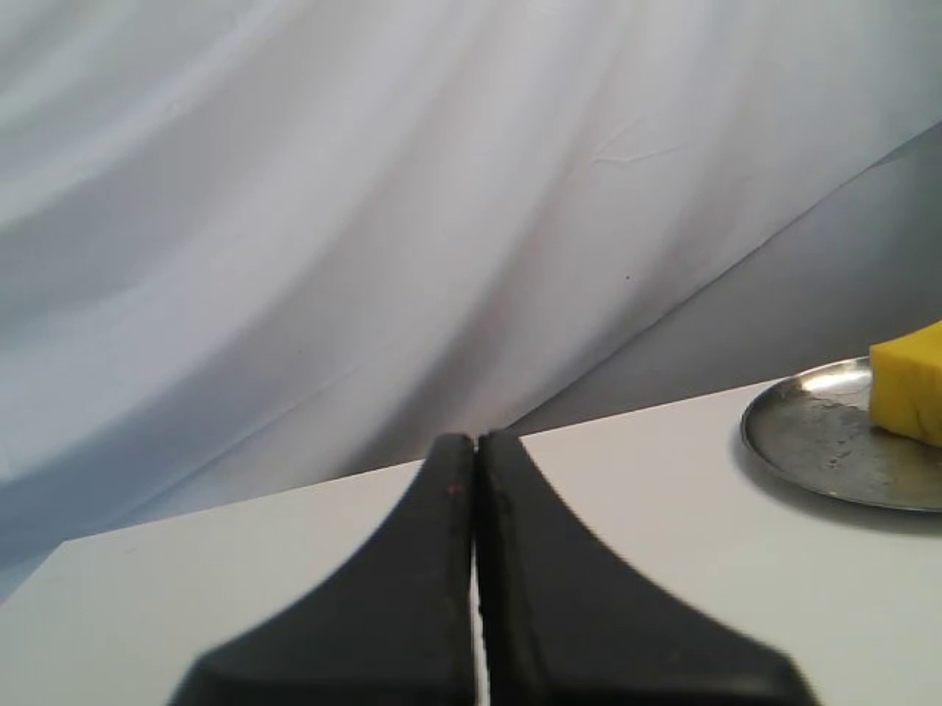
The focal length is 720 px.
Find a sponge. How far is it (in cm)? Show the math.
Pixel: (907, 364)
Edge pixels: (905, 336), (905, 436)
Size in pixels = 436 - 336 = 100 px
Real size ≈ 5.4 cm
Depth = focal length × real size / size in pixels = 720 × 5.4 / 100 = 38.9 cm
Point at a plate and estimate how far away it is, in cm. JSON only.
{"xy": [810, 430], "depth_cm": 42.8}
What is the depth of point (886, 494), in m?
0.348
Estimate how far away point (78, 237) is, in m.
0.634
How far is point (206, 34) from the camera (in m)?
0.602
